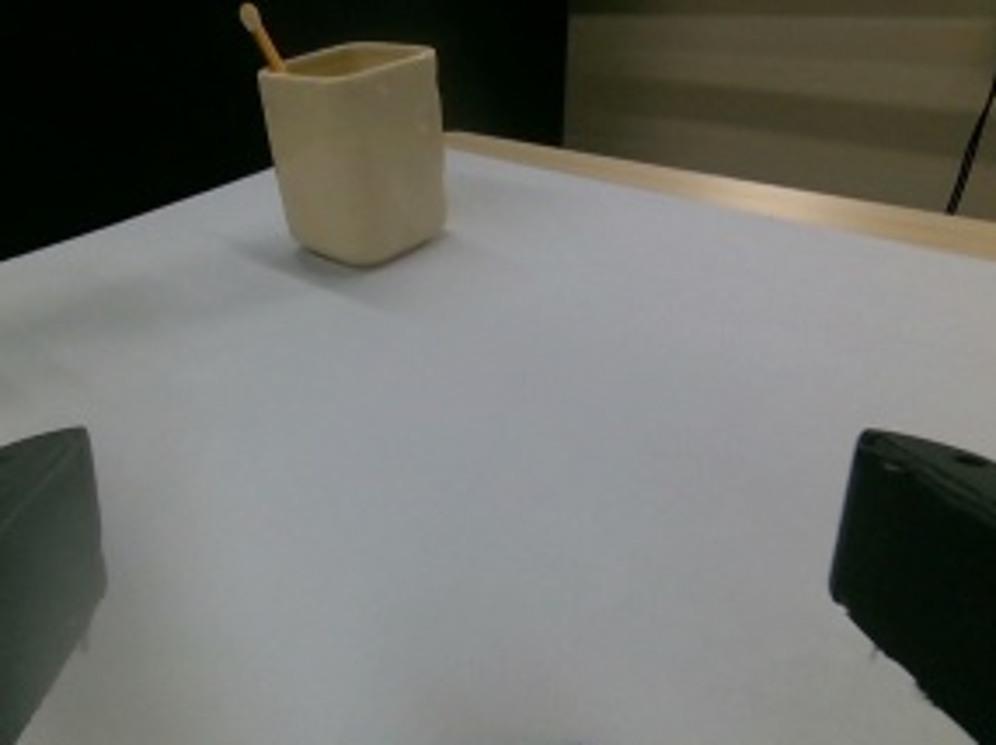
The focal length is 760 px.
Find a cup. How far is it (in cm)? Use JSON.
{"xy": [353, 106], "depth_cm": 39.5}
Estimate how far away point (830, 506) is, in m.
0.249
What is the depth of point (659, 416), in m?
0.300
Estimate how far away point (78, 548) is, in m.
0.082
